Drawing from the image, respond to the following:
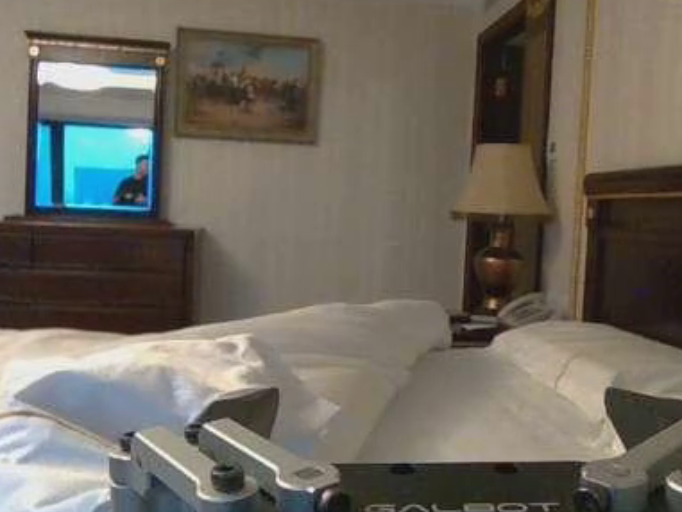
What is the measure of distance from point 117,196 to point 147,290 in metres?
0.688

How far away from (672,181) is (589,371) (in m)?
0.664

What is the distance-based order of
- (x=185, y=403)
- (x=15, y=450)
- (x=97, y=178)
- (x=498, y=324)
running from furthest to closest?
(x=97, y=178) → (x=498, y=324) → (x=185, y=403) → (x=15, y=450)

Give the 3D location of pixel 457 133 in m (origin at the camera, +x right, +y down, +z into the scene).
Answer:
(0.696, -0.729, 4.154)

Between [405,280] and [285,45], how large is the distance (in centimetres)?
150.8

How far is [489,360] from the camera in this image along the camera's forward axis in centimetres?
212.8

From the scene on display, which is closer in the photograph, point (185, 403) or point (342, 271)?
point (185, 403)

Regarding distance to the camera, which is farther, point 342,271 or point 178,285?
point 342,271

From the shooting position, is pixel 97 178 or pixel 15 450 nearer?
pixel 15 450

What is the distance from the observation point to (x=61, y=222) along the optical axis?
3551 mm

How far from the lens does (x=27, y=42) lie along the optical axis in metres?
3.847

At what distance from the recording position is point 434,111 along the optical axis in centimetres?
412.9

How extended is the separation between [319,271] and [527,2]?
6.020ft

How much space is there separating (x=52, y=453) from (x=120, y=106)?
3571mm

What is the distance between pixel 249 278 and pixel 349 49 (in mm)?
1430

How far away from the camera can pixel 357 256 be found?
13.551ft

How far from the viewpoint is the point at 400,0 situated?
406.8 centimetres

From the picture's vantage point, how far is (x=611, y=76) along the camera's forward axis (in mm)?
2447

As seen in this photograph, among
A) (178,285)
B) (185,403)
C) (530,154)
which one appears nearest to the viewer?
(185,403)

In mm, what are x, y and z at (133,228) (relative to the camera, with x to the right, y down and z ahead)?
(-1000, -136, 3536)

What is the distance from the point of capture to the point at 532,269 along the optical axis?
3.114 meters

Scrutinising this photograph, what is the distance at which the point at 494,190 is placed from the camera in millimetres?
2797

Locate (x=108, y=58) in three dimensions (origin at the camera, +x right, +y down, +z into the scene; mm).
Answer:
(-1238, -1062, 3881)
